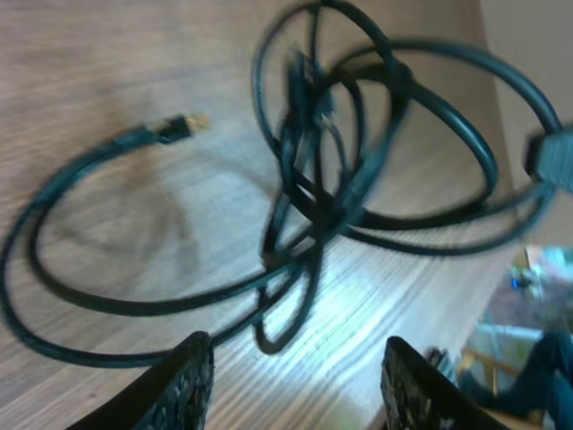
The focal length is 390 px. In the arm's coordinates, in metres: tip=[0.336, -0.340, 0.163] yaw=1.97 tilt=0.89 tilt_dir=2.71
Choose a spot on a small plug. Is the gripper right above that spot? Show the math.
Small plug: pixel (176, 129)
Where the gripper would land: (95, 292)
Gap right in the image ≈ 0.042 m
Gap up in the image ≈ 0.106 m
Image right, in the arm's axes = (cos(yaw), sin(yaw)) = (cos(1.97), sin(1.97)) = (-0.389, 0.921)
Image up, in the arm's axes = (-sin(yaw), cos(yaw)) = (-0.921, -0.389)
Move = gap right × image right + gap up × image up = 0.042 × (-0.389, 0.921) + 0.106 × (-0.921, -0.389) = (-0.114, -0.003) m
Goal = tip + move = (0.336, -0.340) + (-0.114, -0.003) = (0.222, -0.343) m
Distance to move = √((-0.114)² + (-0.003)²) = 0.114 m
Lined up (within 0.02 m)? 0.114 ≥ 0.02, so no
